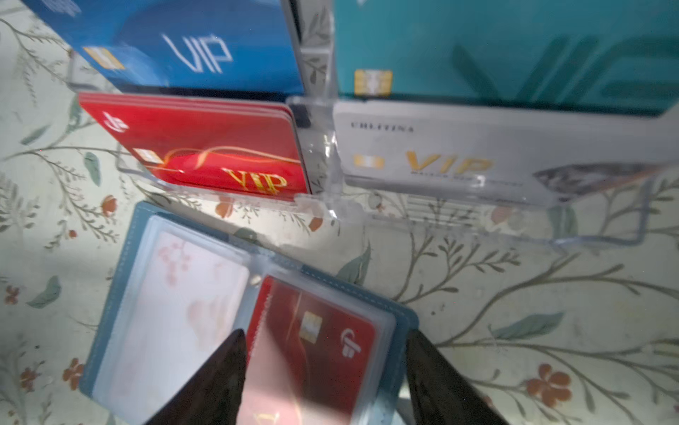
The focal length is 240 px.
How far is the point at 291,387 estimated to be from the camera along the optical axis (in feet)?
0.340

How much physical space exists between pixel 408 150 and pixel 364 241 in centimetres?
5.2

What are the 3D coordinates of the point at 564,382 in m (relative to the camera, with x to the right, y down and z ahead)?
(0.097, 0.067, 0.098)

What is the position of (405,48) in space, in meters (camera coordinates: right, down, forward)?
(0.020, -0.039, 0.062)

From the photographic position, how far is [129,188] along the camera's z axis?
14.4 cm

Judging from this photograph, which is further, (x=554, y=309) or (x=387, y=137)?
(x=554, y=309)

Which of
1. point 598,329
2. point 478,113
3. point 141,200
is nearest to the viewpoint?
point 478,113

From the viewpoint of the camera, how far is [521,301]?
0.103 meters

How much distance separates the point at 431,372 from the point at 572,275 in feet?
0.257

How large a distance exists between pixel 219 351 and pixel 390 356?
0.233 ft

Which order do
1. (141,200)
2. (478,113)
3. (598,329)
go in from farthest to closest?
(141,200), (598,329), (478,113)

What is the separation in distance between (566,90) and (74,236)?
0.240 metres

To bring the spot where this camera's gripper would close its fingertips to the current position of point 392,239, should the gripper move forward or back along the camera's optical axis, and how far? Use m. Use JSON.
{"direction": "forward", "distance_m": 0.020}

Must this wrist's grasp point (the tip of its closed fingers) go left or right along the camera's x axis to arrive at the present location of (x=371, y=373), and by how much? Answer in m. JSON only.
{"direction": "right", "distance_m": 0.020}

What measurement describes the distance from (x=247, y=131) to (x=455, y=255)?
0.331 ft

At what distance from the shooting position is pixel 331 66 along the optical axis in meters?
0.070

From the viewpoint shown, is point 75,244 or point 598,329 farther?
point 75,244

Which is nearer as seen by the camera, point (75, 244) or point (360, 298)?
point (360, 298)

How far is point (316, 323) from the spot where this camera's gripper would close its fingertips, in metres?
0.012

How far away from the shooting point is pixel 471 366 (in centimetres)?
10.4

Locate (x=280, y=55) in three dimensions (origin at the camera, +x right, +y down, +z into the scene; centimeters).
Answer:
(-1.4, -4.3, 7.2)

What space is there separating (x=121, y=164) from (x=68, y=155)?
43mm

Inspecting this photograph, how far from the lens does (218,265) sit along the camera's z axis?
0.392 ft

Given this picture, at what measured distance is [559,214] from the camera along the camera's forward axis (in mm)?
103

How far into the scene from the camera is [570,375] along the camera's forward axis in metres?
0.098

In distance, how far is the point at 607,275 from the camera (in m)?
0.098

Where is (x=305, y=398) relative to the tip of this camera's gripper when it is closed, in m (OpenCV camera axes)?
(-0.009, 0.027, 0.008)
